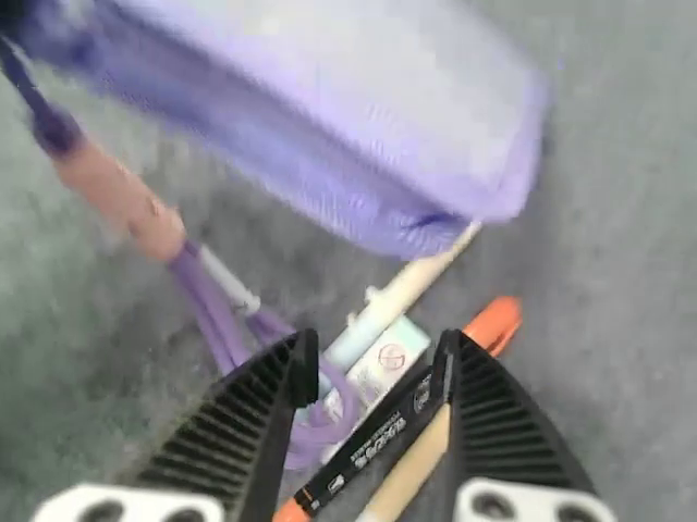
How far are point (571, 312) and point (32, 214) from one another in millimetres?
242

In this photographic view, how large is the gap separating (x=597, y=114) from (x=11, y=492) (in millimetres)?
325

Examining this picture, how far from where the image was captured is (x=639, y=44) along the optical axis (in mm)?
315

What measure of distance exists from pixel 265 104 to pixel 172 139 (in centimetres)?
14.2

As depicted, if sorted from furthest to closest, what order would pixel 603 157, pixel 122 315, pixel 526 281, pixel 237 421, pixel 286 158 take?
pixel 603 157 → pixel 526 281 → pixel 122 315 → pixel 286 158 → pixel 237 421

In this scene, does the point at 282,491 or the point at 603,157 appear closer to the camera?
the point at 282,491

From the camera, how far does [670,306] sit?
23.4 cm

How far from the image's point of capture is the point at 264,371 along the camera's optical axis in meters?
0.111

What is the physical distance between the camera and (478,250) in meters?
0.233

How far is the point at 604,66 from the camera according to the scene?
300 mm

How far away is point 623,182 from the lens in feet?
0.860

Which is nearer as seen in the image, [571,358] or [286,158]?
[286,158]

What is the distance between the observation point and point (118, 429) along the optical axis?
0.182 meters

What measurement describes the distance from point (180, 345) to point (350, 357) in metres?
0.068

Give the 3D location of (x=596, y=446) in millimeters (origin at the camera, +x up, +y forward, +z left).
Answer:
(-75, 200, -96)

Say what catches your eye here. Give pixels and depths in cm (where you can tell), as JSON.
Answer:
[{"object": "black marker", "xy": [376, 438], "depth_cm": 18.2}, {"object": "grey tabletop", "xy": [621, 218], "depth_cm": 25.2}, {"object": "pink tag", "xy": [121, 200]}, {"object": "purple pouch", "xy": [328, 121], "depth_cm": 11.2}, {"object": "cream pen", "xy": [419, 277], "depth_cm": 21.5}, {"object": "purple cord", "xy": [212, 299]}]

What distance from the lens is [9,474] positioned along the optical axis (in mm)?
171

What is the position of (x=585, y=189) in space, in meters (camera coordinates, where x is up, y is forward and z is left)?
(0.038, 0.257, -0.118)
